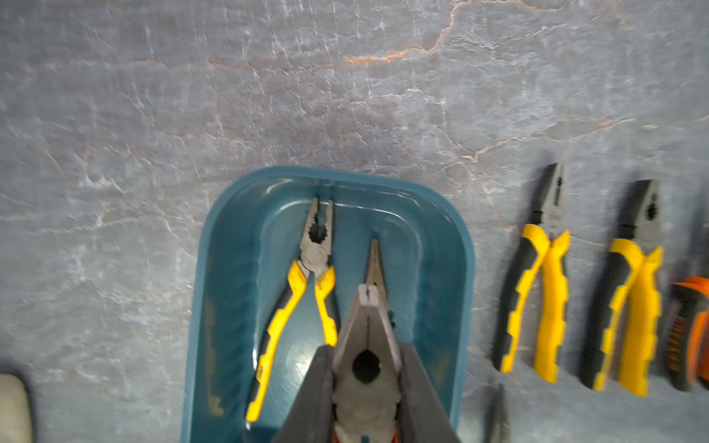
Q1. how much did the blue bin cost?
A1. can't tell from the photo

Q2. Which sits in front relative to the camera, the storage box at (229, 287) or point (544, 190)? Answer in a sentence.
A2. The storage box at (229, 287) is closer.

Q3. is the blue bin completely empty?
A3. no, there are tools inside it.

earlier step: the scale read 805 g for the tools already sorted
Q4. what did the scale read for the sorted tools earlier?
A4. 805 g

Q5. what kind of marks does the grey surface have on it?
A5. it has thin, irregular crack-like lines running across it, some of them brownish.

